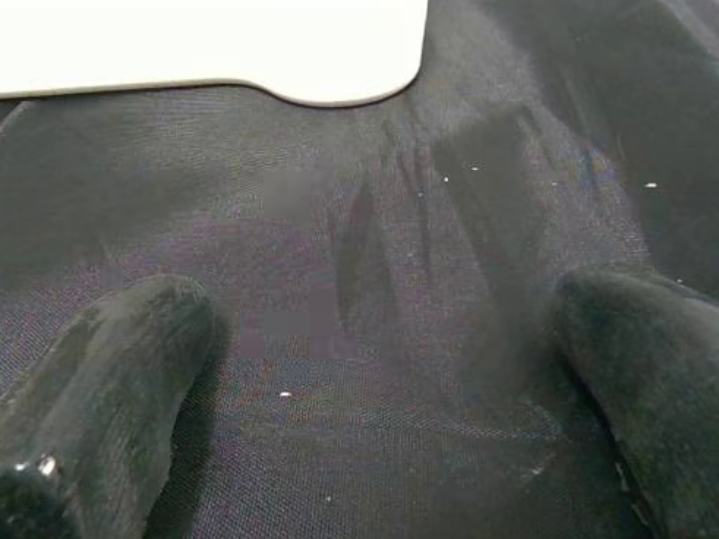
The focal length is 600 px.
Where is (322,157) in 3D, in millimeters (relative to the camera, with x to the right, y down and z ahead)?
(-9, -28, 145)

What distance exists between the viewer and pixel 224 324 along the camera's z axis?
11.3 centimetres

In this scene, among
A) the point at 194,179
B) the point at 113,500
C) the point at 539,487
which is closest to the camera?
the point at 113,500

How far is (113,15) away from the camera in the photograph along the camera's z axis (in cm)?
15.7

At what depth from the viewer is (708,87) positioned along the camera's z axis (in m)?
0.144

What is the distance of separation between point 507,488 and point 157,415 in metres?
0.052

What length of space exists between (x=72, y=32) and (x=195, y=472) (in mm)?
129

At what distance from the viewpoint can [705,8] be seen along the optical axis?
170mm

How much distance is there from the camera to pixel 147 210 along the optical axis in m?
0.133

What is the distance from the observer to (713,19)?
16.4 cm

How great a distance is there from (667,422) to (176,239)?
0.097m

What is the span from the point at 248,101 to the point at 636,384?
121mm

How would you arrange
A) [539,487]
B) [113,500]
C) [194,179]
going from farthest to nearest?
[194,179], [539,487], [113,500]

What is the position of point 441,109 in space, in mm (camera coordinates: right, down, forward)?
(22, -43, 158)

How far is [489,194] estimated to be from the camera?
0.136 meters

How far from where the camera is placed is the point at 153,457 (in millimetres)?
77

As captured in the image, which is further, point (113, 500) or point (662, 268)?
point (662, 268)

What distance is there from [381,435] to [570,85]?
11.5 cm

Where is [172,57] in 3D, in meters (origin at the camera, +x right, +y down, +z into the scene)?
(-0.052, -0.059, 0.159)

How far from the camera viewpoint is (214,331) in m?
0.111

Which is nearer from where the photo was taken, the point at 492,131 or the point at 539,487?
the point at 539,487

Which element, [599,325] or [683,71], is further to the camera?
[683,71]

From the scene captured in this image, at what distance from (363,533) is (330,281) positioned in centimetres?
4.8
